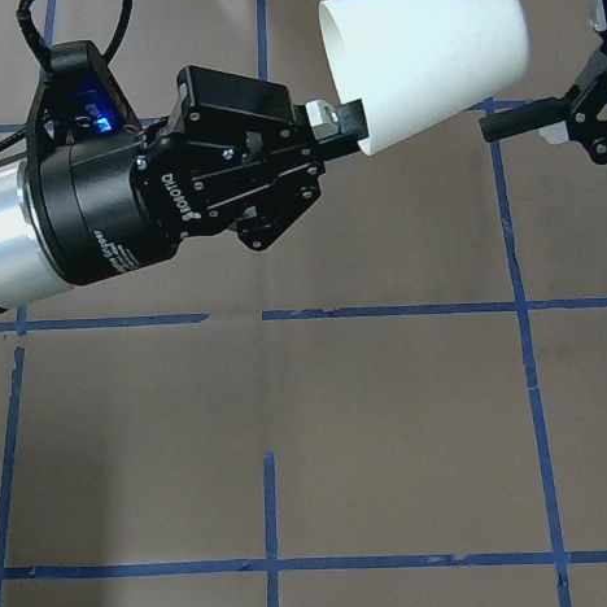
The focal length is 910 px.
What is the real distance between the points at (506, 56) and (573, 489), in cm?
49.7
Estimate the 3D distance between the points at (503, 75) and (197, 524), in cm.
50.7
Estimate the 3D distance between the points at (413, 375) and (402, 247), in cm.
13.8
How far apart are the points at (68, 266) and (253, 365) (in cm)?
40.2
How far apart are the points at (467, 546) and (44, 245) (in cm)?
48.9
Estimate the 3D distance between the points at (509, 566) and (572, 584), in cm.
5.5
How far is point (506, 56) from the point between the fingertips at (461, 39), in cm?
2.6
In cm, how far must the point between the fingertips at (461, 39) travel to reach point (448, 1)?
2.7
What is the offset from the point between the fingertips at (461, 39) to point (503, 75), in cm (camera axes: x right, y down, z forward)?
1.7, 2.0, -1.1
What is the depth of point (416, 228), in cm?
91.2
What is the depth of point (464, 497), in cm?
80.2
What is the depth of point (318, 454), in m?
0.827
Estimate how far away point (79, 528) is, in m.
0.805
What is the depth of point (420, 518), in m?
0.796
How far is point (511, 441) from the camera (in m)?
0.822
